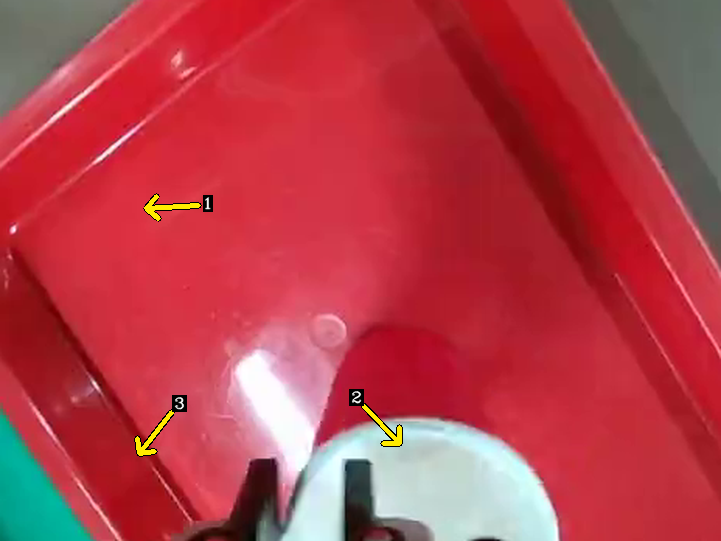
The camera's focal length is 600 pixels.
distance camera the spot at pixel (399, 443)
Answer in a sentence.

The distance between the lens and the spot at pixel (399, 443) is 15 centimetres.

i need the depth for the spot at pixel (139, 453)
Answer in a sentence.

As far as I can tell, the spot at pixel (139, 453) is 27 centimetres from the camera.

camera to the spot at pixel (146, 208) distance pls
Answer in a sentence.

From the viewpoint of this photo, the spot at pixel (146, 208) is 25 centimetres away.

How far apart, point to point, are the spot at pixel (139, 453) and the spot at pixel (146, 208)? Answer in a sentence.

The spot at pixel (139, 453) and the spot at pixel (146, 208) are 11 centimetres apart.

